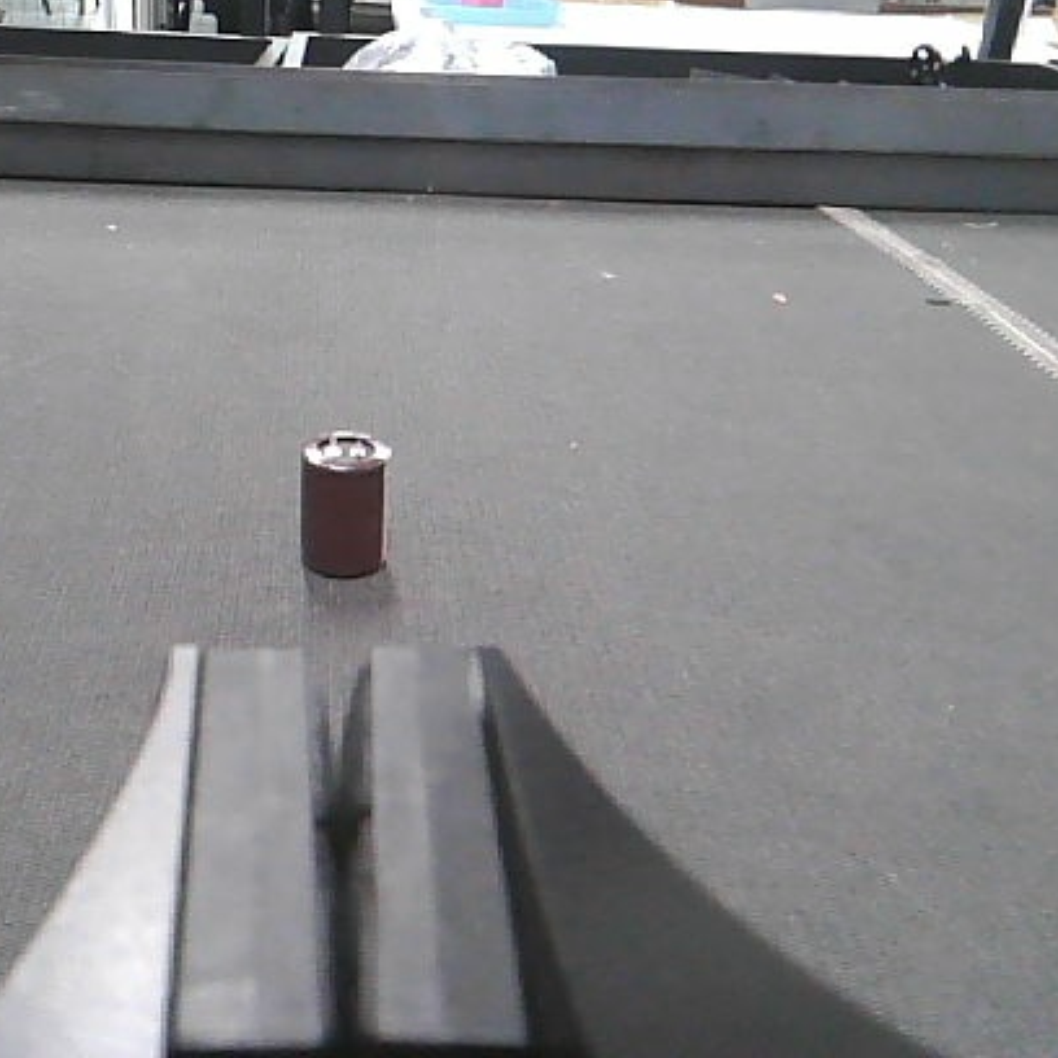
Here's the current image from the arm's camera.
Question: How long is the cylindrical capacitor at its longest point? Reply in plain English.
Answer: Estimated 5.0 cm.

Question: In this image, is the cylindrical capacitor narrower than 1 cm?
Answer: no

Question: I want to know how far the cylindrical capacitor is from the camera. Reply in plain English.
Answer: Maybe 42.7 cm.

